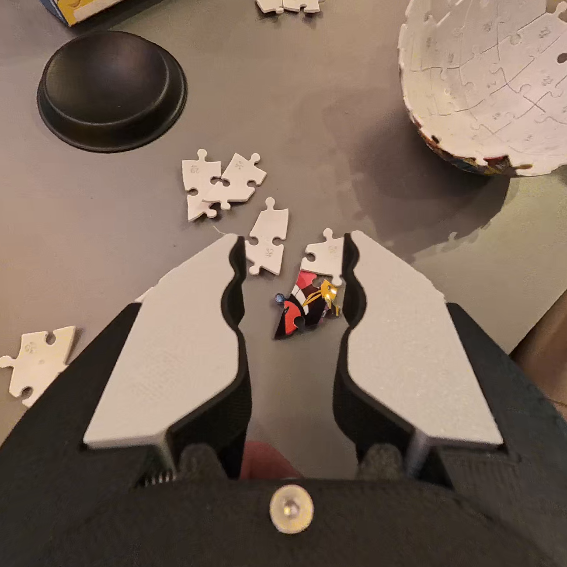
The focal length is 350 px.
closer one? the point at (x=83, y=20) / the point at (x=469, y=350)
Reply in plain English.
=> Between the point at (x=469, y=350) and the point at (x=83, y=20), the nearer to the camera turns out to be the point at (x=469, y=350).
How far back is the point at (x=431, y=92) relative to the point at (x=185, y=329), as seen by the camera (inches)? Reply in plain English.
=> The depth of the point at (x=431, y=92) exceeds that of the point at (x=185, y=329) by 4.7 inches.
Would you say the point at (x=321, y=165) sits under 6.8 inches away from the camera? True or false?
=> false
